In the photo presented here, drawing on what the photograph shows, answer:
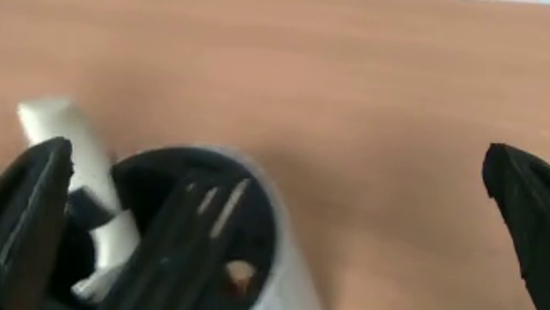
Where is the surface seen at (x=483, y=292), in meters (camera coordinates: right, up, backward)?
(0.166, -0.110, -0.449)

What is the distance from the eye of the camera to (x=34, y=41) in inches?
33.81

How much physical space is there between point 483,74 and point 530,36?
7.8 centimetres

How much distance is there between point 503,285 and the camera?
0.450m

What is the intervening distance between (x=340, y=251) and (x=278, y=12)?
389 mm

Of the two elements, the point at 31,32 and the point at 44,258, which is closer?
the point at 44,258

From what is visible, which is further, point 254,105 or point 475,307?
point 254,105

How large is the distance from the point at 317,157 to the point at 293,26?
0.779 ft

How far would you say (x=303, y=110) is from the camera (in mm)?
626

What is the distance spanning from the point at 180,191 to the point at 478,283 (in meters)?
0.271

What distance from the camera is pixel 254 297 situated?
272 millimetres

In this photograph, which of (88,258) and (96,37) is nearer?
(88,258)

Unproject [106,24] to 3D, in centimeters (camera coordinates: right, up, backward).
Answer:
(-26.1, 20.2, -84.0)

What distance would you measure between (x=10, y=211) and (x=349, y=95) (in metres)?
0.555

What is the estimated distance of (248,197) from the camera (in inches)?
12.14

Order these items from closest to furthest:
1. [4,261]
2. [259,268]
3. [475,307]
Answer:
[4,261] < [259,268] < [475,307]

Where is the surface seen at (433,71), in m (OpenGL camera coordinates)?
(0.172, 0.092, -0.621)

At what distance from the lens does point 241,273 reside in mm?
282

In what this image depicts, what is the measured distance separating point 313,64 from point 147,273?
0.438 meters

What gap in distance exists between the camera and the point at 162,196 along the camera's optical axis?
0.329 metres

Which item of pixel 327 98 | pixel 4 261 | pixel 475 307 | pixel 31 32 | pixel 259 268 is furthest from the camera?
pixel 31 32

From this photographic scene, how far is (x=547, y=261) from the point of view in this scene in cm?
10.1

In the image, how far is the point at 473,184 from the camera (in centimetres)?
51.5
